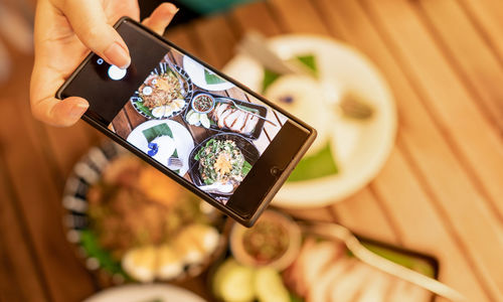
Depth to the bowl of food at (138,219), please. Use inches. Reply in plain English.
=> I'd say 27.0 in.
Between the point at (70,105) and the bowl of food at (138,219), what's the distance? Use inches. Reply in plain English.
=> About 8.0 in, straight-line.
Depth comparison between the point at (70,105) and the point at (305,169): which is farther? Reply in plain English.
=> The point at (305,169) is the more distant one.
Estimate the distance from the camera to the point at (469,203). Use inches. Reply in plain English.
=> Maybe 27.7 in.
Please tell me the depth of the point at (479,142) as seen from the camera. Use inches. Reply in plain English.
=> Approximately 28.6 in.
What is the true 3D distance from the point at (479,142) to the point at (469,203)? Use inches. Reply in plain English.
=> It comes to 3.0 in.
